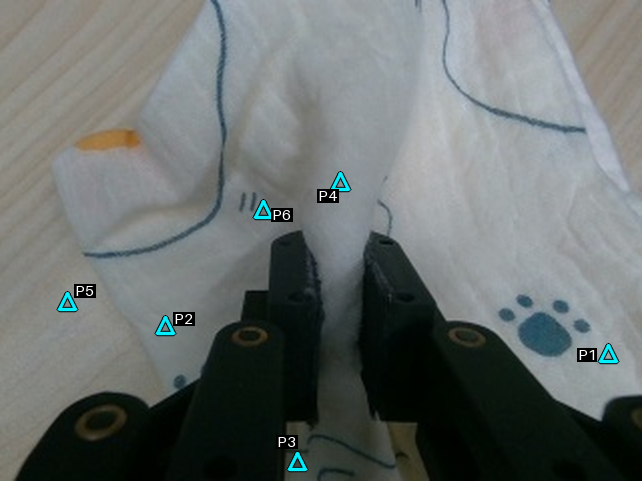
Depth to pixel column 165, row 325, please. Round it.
Around 9cm.
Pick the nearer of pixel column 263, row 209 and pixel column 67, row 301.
Pixel column 263, row 209 is closer to the camera.
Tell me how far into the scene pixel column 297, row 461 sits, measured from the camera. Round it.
It's roughly 8cm from the lens.
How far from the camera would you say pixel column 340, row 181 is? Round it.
Roughly 9cm.
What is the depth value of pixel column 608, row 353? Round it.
That's 10cm.
